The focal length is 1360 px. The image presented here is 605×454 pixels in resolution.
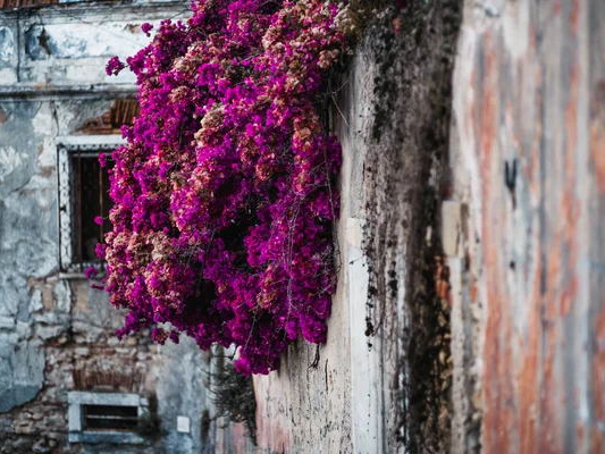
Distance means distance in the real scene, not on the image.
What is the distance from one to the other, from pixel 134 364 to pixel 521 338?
12565 mm

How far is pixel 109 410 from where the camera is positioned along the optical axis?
15.9 metres

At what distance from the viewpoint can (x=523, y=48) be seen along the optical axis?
124 inches

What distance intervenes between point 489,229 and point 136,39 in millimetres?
11597

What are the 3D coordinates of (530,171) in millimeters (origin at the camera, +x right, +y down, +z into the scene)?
(527, -127, 3147)

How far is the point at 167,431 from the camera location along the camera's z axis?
15.6 meters

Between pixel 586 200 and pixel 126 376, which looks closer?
pixel 586 200

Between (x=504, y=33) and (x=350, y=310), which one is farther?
(x=350, y=310)

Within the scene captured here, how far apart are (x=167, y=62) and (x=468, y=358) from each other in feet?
17.6

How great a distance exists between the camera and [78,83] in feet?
48.7

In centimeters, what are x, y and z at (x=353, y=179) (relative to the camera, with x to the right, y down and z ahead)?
(22, -21, 593)

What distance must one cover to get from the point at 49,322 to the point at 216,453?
2409 millimetres

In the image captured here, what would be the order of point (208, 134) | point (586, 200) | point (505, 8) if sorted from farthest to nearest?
point (208, 134), point (505, 8), point (586, 200)

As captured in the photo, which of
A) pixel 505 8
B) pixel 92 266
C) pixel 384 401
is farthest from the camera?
pixel 92 266

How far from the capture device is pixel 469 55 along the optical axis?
3.66 metres

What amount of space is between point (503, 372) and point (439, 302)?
0.65 m

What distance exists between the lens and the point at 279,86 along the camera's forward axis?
6183 mm

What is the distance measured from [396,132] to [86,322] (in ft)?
36.6

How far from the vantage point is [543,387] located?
3.17m

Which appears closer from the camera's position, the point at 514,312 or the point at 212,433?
the point at 514,312

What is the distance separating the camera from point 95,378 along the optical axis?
15.6 meters

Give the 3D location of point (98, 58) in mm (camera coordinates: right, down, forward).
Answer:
(-2226, -1837, 14795)

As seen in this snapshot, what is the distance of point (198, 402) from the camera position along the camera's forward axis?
15.5 metres
